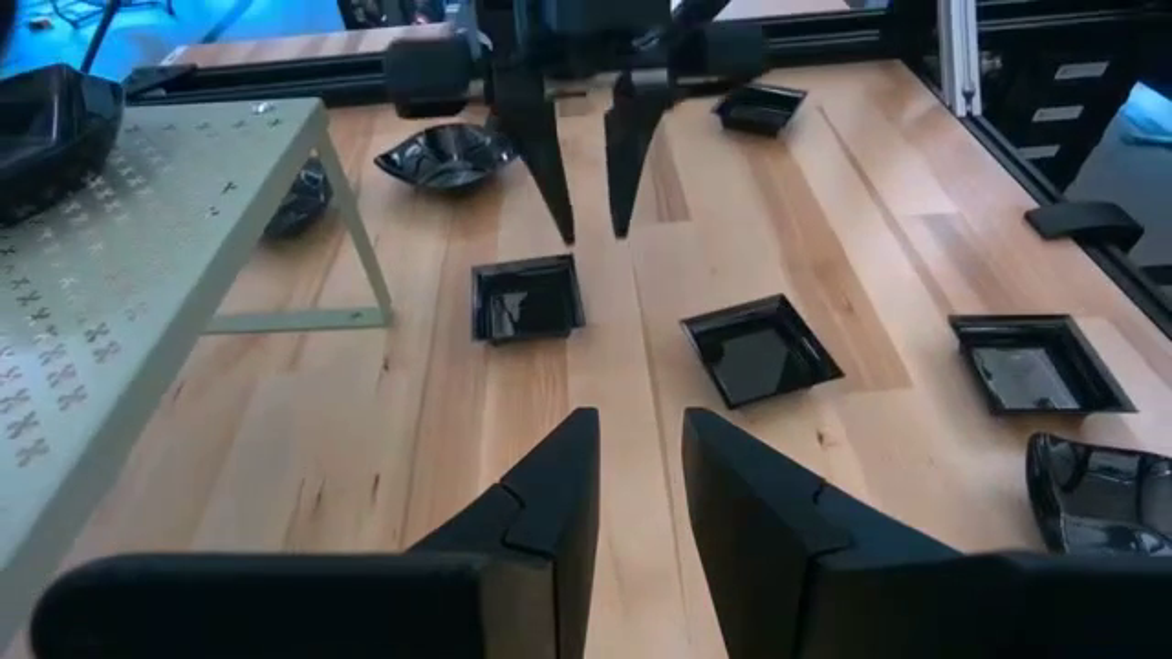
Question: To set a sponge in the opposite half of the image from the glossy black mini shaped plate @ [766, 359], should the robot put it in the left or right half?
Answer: left

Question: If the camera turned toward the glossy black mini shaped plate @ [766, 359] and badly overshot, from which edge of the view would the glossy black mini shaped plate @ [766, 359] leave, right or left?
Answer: left

